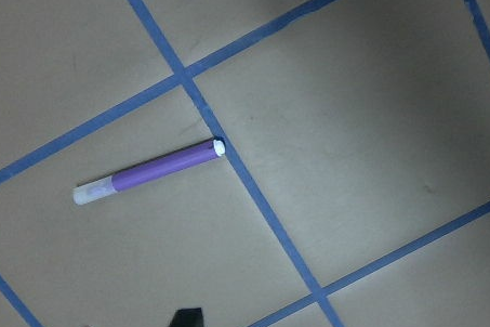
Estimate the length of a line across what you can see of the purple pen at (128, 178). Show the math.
Real size ≈ 13.7 cm
Endpoints: (74, 197), (224, 145)
Size in the image = √((224 - 74)² + (197 - 145)²) = 159 px
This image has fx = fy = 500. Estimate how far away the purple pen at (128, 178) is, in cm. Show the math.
Distance = focal length × real size / size in the image = 500 × 13.7 / 159 = 43.1 cm
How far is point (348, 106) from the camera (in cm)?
43.4
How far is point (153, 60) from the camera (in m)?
0.41
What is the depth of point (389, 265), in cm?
47.7
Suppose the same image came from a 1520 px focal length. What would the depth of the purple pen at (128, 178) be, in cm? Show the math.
Distance = focal length × real size / size in the image = 1520 × 13.7 / 159 = 131.0 cm
